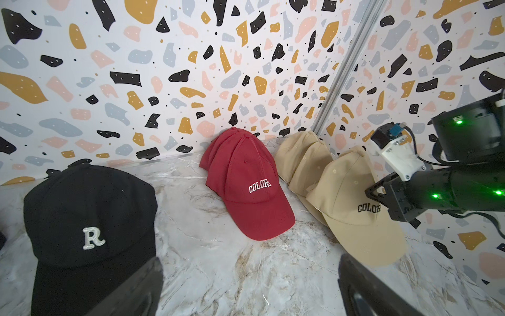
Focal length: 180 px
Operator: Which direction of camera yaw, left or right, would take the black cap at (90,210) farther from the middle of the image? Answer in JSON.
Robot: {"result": "right"}
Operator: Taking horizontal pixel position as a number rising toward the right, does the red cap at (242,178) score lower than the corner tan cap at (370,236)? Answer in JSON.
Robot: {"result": "yes"}
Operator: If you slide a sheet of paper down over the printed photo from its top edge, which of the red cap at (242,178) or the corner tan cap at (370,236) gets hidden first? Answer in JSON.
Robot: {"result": "the red cap"}
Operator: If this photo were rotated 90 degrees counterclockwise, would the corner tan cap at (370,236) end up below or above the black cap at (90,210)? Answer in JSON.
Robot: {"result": "above"}
